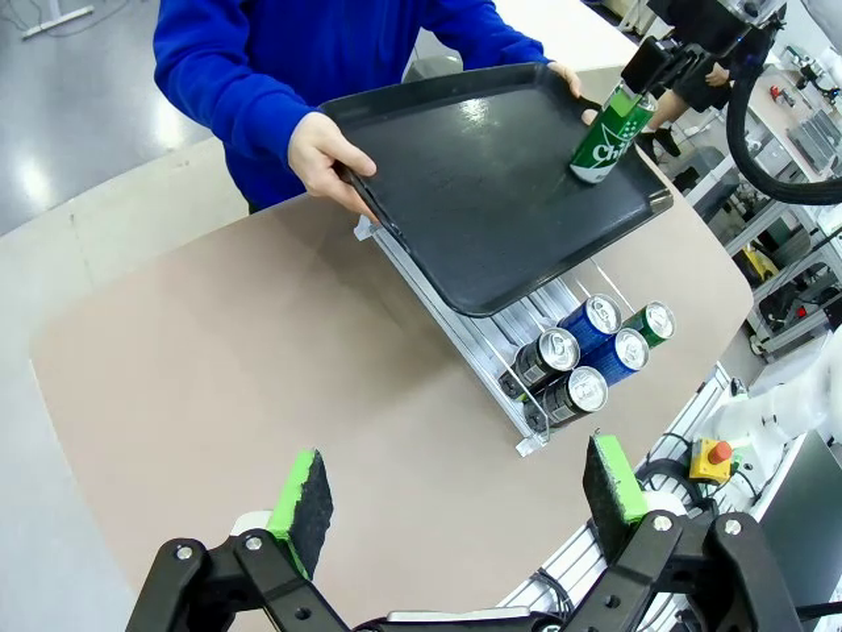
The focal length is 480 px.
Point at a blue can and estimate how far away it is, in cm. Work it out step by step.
Position in the image: (595, 321)
Edge pixels: (581, 305), (607, 340)
Apparent size = √((607 - 581)² + (340 - 305)²) = 44 px
Real size ≈ 5.1 cm
Depth = focal length · real size / apparent size = 480 · 5.1 / 44 = 55.6 cm
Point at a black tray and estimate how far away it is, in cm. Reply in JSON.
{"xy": [475, 190], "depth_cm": 50.1}
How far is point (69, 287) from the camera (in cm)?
132.6
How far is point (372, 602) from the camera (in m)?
0.46
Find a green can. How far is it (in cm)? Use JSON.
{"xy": [626, 112], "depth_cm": 43.4}
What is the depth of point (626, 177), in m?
0.59
